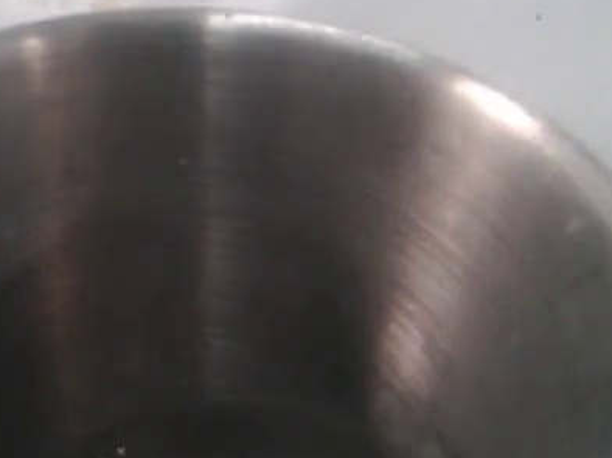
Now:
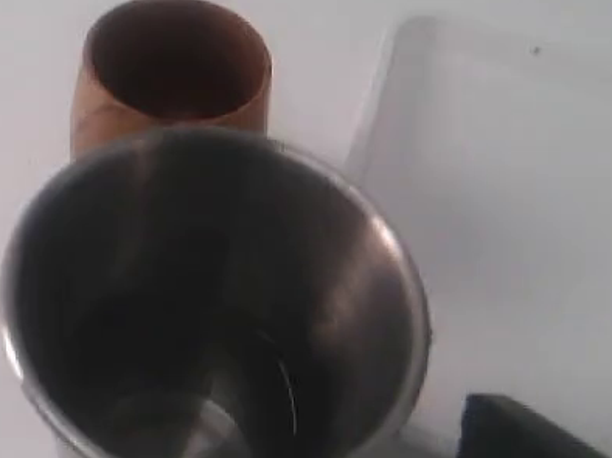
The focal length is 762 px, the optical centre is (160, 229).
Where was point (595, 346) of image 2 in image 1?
out of view
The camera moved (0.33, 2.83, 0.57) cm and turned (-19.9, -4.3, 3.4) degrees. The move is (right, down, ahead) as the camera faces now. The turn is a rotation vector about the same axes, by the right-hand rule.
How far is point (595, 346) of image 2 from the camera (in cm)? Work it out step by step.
Same point in image 1: out of view, so can't triangulate
Depth ≈ 31.2 cm
